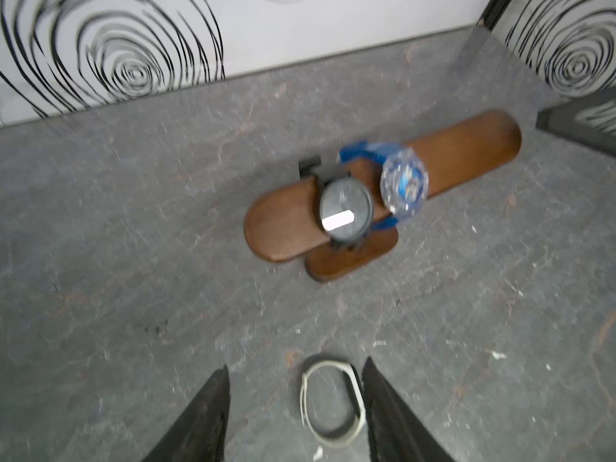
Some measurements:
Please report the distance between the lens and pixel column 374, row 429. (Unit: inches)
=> 3.2 in.
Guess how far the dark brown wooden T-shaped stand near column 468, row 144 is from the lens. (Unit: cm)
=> 21.6 cm.
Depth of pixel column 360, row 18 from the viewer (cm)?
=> 50.7 cm.
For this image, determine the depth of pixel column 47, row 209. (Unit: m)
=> 0.316 m.
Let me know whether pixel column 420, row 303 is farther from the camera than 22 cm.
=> Yes.
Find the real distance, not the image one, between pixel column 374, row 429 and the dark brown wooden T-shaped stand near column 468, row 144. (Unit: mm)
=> 212 mm.
